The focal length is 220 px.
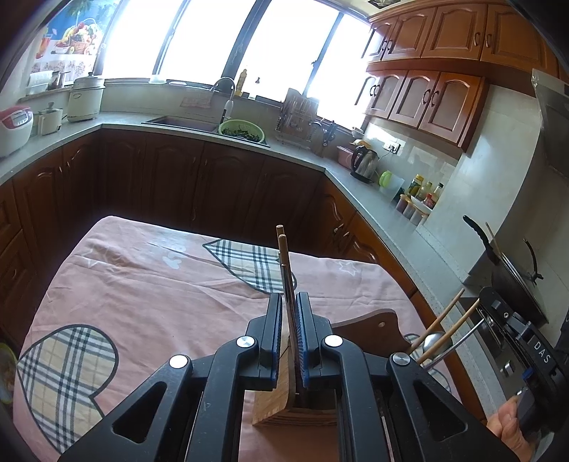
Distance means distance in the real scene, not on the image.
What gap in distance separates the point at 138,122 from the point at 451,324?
6.199 feet

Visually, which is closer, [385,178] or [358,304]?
[358,304]

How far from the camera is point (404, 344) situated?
0.682ft

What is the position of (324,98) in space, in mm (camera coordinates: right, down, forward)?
(335, -1329, 1685)

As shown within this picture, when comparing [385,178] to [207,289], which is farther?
[385,178]

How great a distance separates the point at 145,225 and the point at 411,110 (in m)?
1.520

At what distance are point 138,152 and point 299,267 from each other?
127.5 cm

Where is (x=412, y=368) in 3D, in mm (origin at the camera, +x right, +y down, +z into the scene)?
(44, 44, 58)

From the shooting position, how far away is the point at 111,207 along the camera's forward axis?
47.90 inches

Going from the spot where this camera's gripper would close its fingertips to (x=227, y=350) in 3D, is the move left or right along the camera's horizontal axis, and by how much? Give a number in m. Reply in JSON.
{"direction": "left", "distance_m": 0.022}

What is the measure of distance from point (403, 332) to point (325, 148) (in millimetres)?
1675

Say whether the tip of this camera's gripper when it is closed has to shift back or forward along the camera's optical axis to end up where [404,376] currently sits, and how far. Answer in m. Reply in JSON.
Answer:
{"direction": "back", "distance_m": 0.075}

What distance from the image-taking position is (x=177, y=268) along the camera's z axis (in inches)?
15.29

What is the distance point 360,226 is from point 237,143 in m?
0.848

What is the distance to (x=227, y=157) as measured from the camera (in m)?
1.227

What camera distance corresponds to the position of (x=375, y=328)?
192mm

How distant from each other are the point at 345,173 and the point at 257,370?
1.604m

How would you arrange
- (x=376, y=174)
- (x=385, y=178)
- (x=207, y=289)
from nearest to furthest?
(x=207, y=289)
(x=385, y=178)
(x=376, y=174)

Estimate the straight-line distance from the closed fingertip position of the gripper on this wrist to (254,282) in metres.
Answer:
0.316

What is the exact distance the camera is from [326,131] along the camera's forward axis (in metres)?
1.676

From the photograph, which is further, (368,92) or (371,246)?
(368,92)

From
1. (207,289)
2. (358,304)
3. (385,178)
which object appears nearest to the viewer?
(207,289)

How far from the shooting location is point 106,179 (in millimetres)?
1094

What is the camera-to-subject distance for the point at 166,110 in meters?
1.412

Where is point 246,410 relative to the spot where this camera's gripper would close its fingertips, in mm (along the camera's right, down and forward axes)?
(-56, 193, 102)

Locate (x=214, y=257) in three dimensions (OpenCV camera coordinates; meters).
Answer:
(-0.157, 0.030, 0.453)

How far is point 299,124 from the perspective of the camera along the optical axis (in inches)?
63.63
